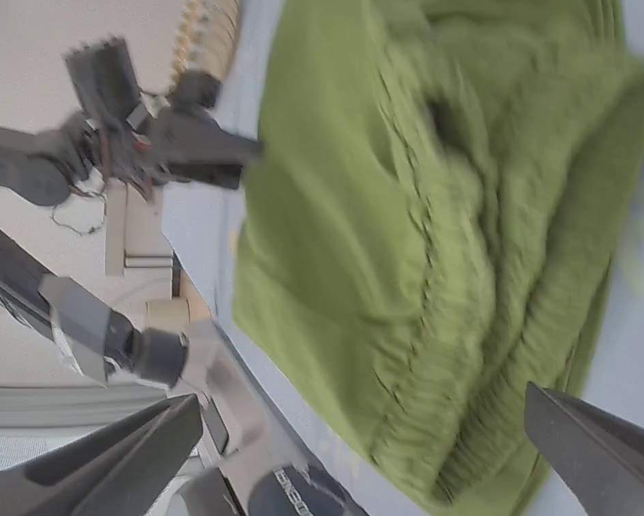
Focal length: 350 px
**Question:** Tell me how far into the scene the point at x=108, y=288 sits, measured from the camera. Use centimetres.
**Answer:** 324.3 cm

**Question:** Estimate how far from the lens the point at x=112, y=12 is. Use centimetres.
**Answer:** 194.0 cm

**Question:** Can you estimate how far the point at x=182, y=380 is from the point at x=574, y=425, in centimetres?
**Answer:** 52.2 cm

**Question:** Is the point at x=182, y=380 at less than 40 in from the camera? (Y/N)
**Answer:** Y

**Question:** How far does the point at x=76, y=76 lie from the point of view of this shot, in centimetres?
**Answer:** 23.2 cm

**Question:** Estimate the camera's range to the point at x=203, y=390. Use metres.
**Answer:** 0.470 m

